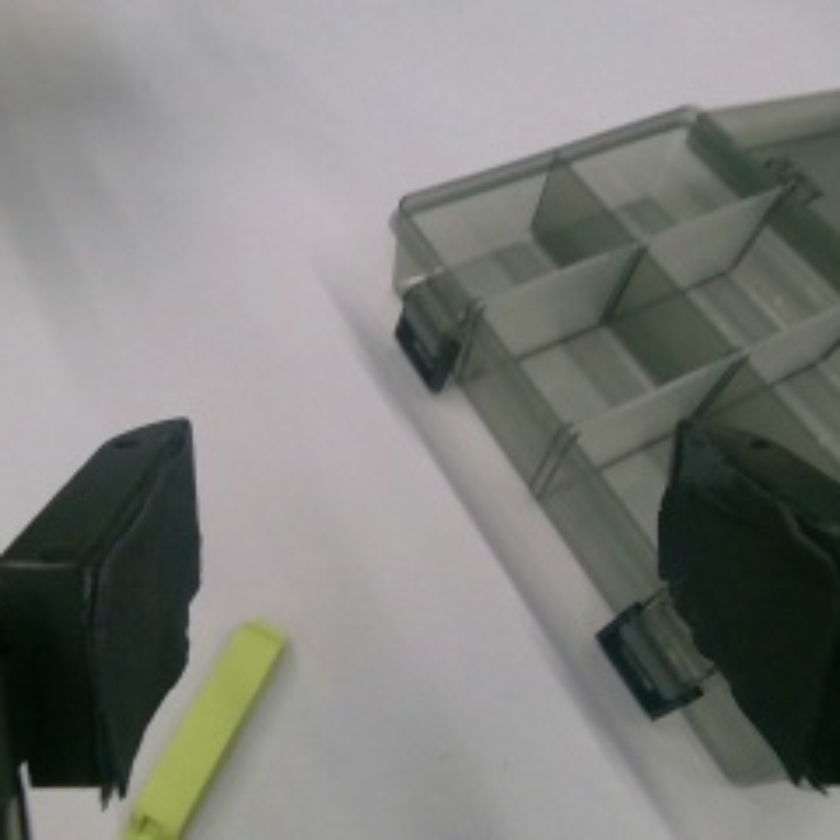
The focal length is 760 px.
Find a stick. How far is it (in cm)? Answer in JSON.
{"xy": [208, 726], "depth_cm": 19.1}
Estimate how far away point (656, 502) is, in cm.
24.3
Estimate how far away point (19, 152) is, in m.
0.31
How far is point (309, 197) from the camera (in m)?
0.31
